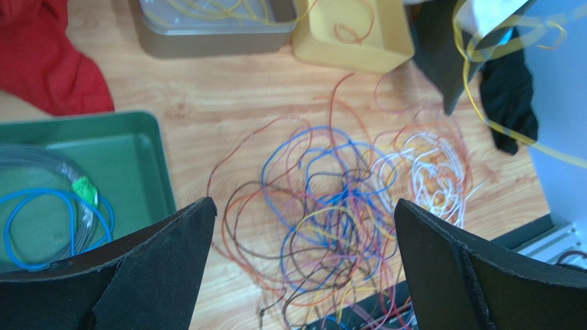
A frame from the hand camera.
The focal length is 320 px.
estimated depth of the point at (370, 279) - 0.426 m
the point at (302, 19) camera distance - 0.428 m
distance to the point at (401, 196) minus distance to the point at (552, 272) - 0.416 m
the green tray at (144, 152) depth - 0.347 m
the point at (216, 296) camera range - 0.343 m
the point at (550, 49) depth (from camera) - 0.657 m
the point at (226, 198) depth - 0.373 m
